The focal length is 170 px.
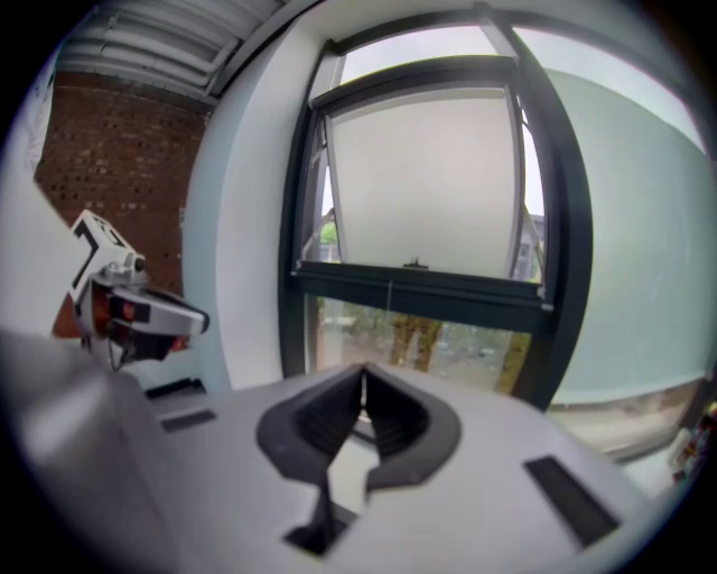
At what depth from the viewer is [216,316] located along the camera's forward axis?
453 mm

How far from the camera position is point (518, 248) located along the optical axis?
48.5cm

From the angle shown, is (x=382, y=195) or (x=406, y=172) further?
(x=382, y=195)

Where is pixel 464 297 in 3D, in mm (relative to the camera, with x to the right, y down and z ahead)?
(255, 38, 383)

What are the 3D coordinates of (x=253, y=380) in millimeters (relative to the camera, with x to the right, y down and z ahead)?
(-454, 411, 575)

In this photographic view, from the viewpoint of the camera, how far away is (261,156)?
0.48m

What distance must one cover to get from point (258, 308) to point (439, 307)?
0.63m

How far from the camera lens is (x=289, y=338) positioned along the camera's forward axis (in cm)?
70.7

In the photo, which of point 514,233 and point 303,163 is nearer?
point 514,233

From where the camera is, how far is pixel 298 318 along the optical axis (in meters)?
0.74

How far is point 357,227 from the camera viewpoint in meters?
0.83

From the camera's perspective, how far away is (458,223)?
60.5 cm

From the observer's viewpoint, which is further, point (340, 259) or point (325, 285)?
point (340, 259)

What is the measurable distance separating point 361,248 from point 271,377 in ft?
2.51

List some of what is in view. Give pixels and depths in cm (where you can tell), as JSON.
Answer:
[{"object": "cord", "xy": [388, 297]}, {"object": "blind", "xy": [421, 181], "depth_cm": 60.3}]

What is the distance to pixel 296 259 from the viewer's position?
0.64m

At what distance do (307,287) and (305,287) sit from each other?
14mm

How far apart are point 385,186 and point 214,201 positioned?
26.33 inches
